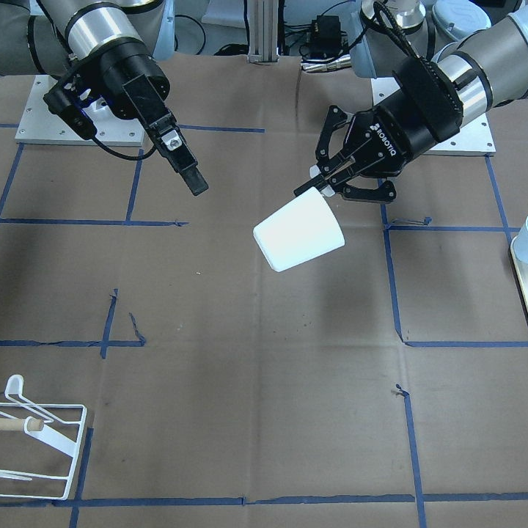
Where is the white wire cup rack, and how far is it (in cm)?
(44, 463), 74.5 cm
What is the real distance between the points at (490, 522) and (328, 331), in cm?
36.9
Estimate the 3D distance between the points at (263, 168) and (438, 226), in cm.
36.7
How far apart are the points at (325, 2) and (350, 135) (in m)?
2.14
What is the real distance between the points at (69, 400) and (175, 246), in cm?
31.4
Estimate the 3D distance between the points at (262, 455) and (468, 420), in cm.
32.8
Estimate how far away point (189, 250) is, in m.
0.94
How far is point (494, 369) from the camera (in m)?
0.85
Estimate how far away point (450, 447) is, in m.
0.79
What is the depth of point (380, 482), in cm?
75.4
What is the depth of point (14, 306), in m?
0.87
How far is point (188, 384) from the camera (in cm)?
81.2
